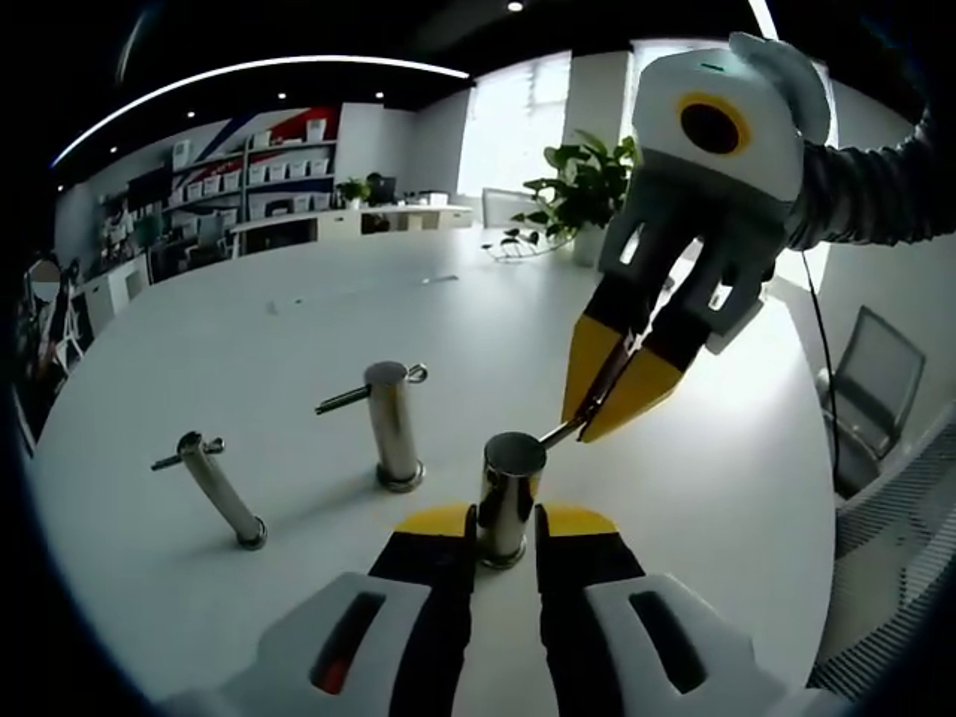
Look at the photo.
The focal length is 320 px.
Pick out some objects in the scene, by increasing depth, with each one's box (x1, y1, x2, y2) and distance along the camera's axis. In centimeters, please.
- green potted plant: [512, 130, 636, 266]; 63.9 cm
- gray mesh office chair: [481, 188, 539, 229]; 151.0 cm
- white cabinet: [317, 211, 361, 242]; 219.5 cm
- green potted plant: [336, 178, 370, 209]; 251.4 cm
- white storage bin: [267, 161, 288, 182]; 299.9 cm
- white storage bin: [306, 118, 327, 142]; 315.9 cm
- white storage bin: [309, 157, 330, 176]; 343.5 cm
- white storage bin: [293, 194, 311, 214]; 346.9 cm

